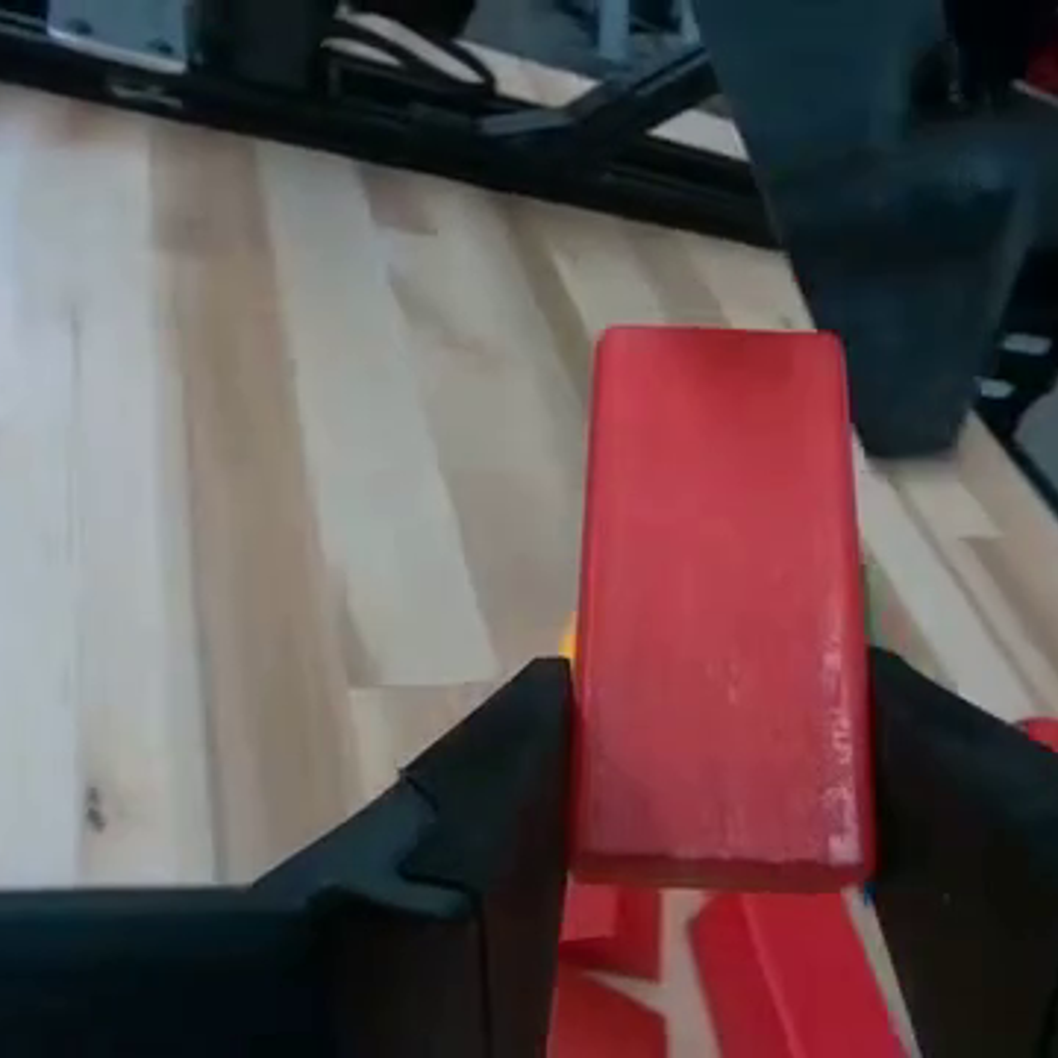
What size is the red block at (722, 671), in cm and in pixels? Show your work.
Actual size ≈ 6.1 cm
Edge pixels: (722, 330), (722, 886)
Apparent size = 886 - 330 = 556 px
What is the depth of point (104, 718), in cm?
21.7
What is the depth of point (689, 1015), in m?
0.22
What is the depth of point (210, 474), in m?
0.28
